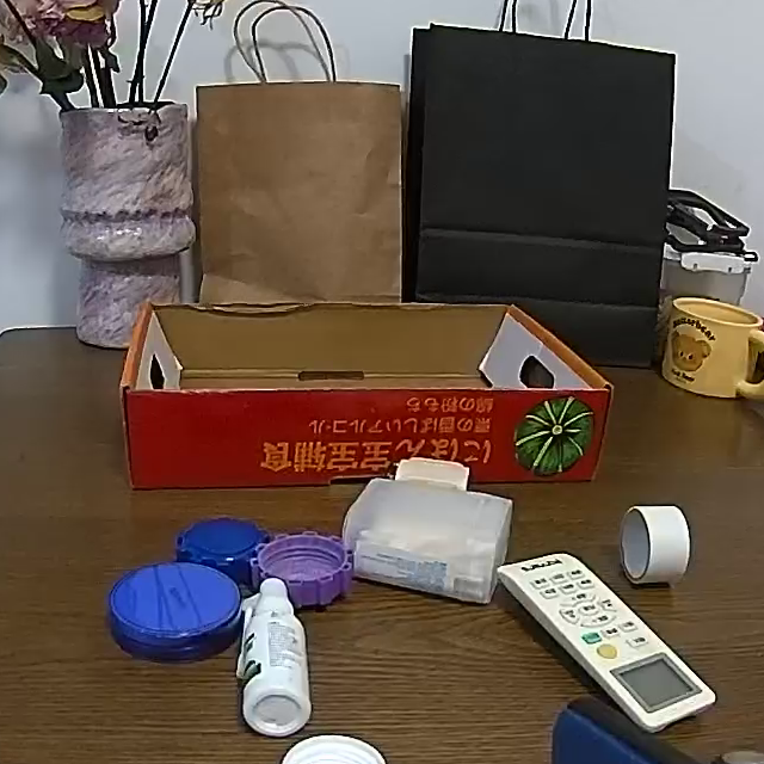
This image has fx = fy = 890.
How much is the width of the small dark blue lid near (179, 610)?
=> 6 centimeters.
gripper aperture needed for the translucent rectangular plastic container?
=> 9 centimeters.
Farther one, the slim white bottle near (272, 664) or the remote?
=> The remote.
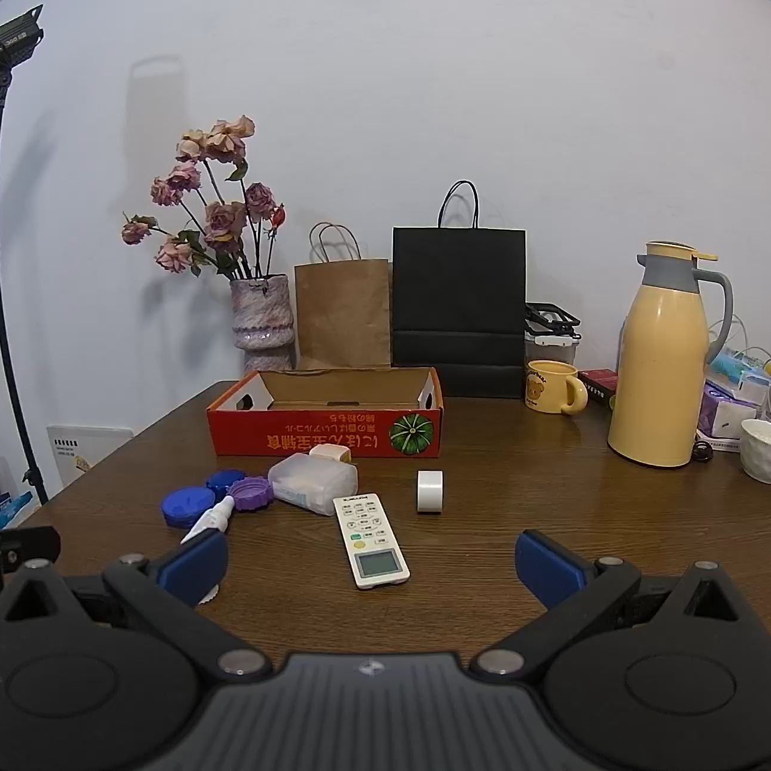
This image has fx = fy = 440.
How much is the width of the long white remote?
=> 5 centimeters.
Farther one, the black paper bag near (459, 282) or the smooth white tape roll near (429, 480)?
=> The black paper bag.
